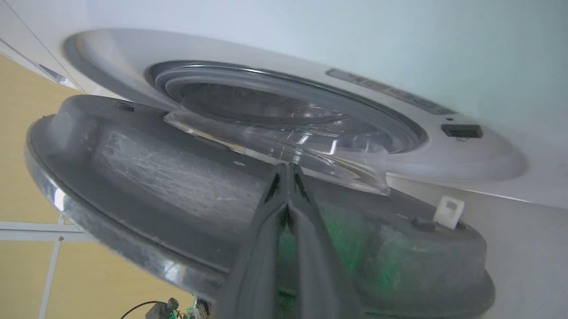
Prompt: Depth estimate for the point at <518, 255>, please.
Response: 42.3 cm

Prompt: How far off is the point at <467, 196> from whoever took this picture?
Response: 50.6 cm

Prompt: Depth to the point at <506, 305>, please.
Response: 41.7 cm

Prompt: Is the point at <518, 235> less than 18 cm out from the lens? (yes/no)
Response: no

